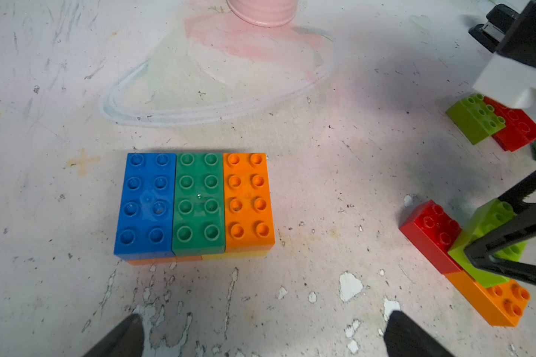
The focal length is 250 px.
### What side-to-side motion aligns the claw with the orange brick @ <247, 192>? Use inches.
0.5 to the left

### How far left/right must the TCP travel to sit in line with the block @ <428, 228>? Use inches.
5.1 to the right

### Would the orange brick @ <247, 192> remain out ahead of the end effector after it moves 6 inches forward?
No.

### How far do I need to slide sideways to line up with the blue brick @ <144, 226>? Use inches.
2.9 to the left

### Along the gripper's pointing direction, how far is the fingertip plane from the block @ <428, 228>? Use inches.
3.9

